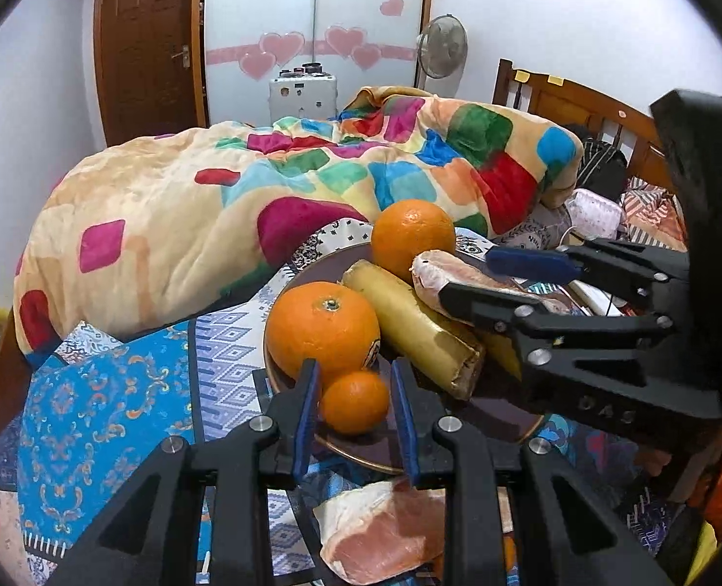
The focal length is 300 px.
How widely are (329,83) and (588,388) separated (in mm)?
1685

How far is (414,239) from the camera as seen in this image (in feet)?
0.653

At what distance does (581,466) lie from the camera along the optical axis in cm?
12.9

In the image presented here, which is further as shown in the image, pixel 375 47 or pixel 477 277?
pixel 375 47

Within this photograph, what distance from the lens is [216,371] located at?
180 mm

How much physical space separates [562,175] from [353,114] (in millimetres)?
739

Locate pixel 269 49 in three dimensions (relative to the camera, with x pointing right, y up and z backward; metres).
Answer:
(-0.551, 1.481, -1.314)

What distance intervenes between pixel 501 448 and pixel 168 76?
2669 mm

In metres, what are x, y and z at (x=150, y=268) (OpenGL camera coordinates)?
(-0.278, 0.032, -0.327)

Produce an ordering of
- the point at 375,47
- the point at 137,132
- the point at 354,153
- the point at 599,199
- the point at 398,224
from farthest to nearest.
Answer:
the point at 137,132
the point at 375,47
the point at 599,199
the point at 354,153
the point at 398,224

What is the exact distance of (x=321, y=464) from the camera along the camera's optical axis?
0.141 metres

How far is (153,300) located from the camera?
320mm

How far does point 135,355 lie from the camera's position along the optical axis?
0.179 metres

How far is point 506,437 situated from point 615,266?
0.349ft

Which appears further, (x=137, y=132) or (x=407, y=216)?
(x=137, y=132)

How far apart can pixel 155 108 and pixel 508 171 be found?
249.4 centimetres

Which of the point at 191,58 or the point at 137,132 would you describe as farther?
the point at 137,132

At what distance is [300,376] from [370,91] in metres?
1.035

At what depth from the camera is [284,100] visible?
1.305 m

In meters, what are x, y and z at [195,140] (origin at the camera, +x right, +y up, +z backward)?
(-0.443, 0.410, -0.640)

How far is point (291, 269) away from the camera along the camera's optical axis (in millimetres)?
358

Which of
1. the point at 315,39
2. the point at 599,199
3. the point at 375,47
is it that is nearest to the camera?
the point at 599,199

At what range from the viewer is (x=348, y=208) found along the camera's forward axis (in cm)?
40.2
